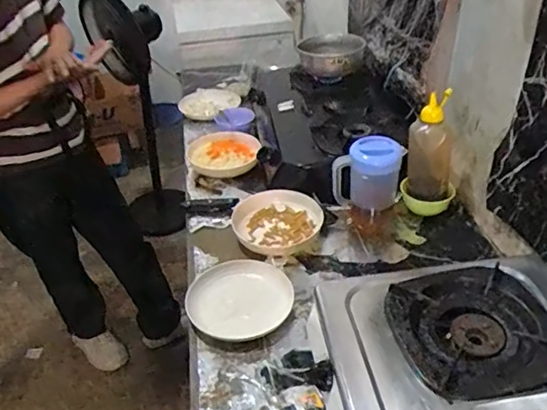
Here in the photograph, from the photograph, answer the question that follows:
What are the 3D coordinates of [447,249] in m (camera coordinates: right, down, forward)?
(0.343, 0.088, 1.031)

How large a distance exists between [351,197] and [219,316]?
1.230 feet

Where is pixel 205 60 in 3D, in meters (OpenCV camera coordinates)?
(-0.265, -0.560, 2.036)

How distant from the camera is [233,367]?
834mm

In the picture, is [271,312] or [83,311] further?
[83,311]

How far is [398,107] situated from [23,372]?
4.556ft

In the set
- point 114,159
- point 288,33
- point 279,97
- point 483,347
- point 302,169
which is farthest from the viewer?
point 114,159

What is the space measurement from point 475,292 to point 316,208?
41.5cm

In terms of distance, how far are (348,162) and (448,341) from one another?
0.403 m

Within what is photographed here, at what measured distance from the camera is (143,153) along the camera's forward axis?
250.1 cm

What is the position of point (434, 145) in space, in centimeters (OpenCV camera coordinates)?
(31.4, -11.5, 102.2)

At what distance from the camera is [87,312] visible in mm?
1847

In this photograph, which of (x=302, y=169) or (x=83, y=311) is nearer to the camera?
(x=302, y=169)

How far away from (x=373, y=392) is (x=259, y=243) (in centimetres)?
43.1

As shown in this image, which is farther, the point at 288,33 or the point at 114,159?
the point at 114,159

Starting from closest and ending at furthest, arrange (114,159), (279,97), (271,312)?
(271,312) → (279,97) → (114,159)

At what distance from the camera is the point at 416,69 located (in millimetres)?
1226

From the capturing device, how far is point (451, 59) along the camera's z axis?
1088 millimetres

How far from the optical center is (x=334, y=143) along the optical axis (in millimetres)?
1207

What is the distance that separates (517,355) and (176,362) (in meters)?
1.248

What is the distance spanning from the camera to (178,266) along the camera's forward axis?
6.641ft

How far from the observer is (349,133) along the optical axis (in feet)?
3.931

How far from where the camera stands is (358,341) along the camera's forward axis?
2.407 ft
